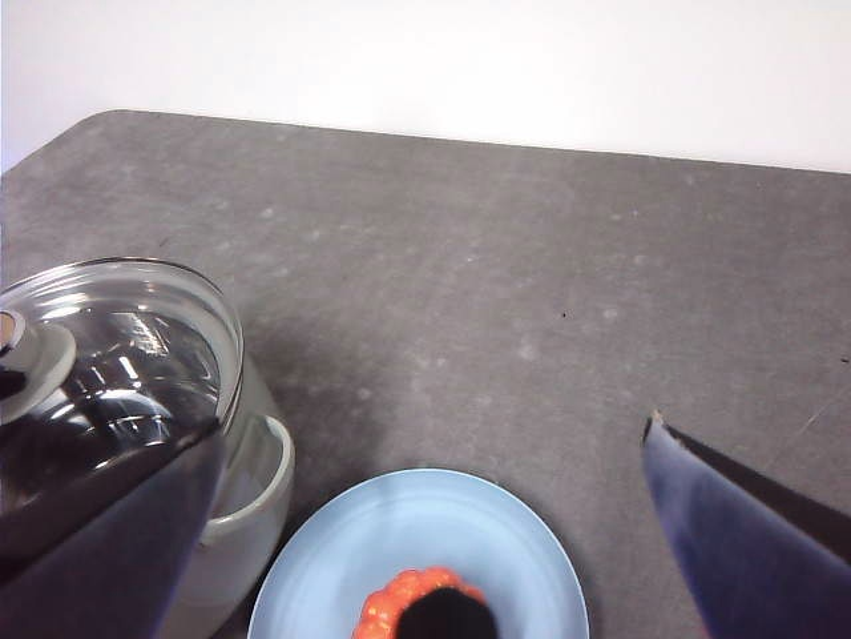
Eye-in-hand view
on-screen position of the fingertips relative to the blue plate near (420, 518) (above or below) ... Above.
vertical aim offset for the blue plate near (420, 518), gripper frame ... Down 21.1 centimeters.
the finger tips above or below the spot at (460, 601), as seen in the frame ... Above.
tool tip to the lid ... 37.7 centimeters.
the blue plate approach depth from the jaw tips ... 22.6 centimeters.
